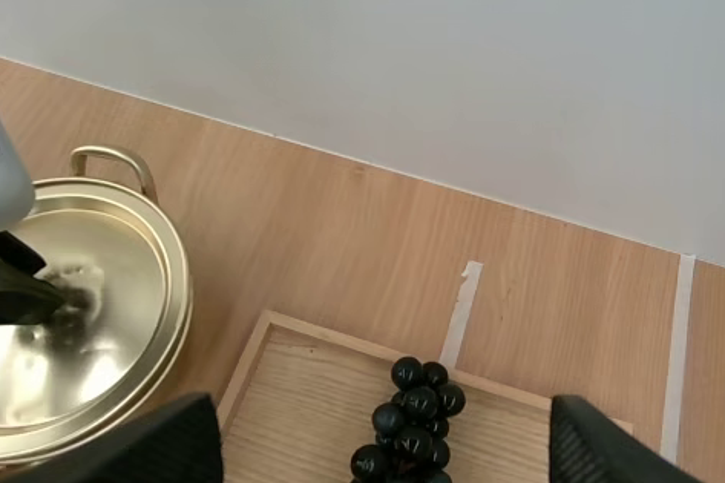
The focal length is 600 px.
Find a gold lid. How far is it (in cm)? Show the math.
Position in the image: (65, 379)
Endpoints: (4, 462), (152, 182)
Apparent size = sqrt((152 - 4)**2 + (462 - 182)**2) = 317 px
Real size ~ 17.6 cm
Depth = focal length * real size / apparent size = 600 * 17.6 / 317 = 33.3 cm
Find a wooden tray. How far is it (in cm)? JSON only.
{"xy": [305, 390], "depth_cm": 39.7}
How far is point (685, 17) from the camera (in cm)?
29.4
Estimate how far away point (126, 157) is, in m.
0.366
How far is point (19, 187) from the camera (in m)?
0.223
